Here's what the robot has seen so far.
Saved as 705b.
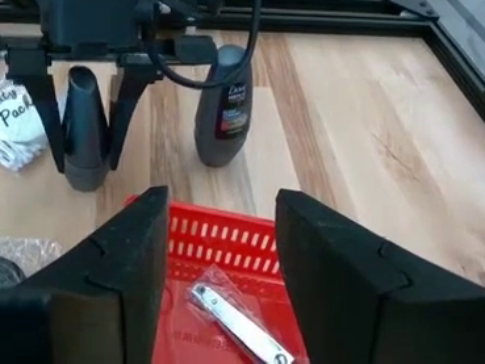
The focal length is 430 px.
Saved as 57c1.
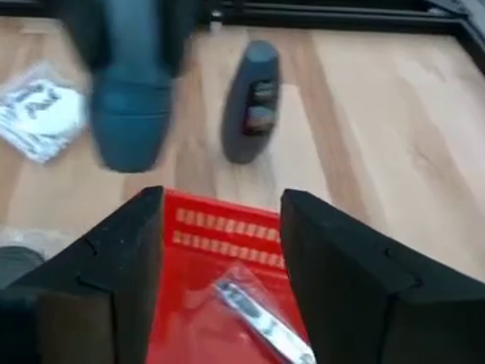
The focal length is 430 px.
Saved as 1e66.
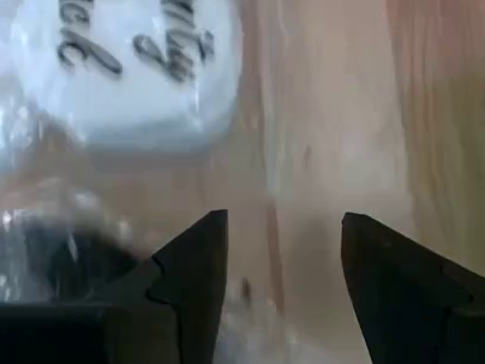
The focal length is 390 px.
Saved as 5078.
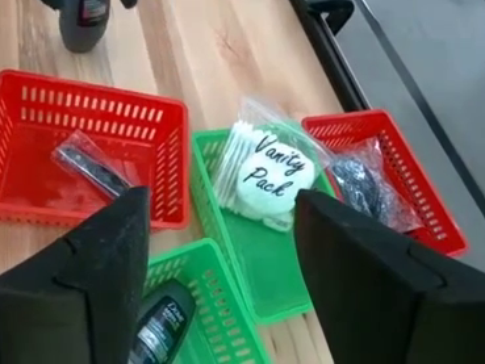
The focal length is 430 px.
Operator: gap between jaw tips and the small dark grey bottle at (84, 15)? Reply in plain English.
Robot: It measures 32.0 cm.
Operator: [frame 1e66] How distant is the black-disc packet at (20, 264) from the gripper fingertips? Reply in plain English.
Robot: The black-disc packet at (20, 264) is 8.3 cm away.
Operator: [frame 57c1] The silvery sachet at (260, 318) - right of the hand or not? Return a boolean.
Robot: true
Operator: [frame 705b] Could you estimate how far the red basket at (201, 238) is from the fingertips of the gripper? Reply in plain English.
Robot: Around 19.8 cm to the red basket at (201, 238).
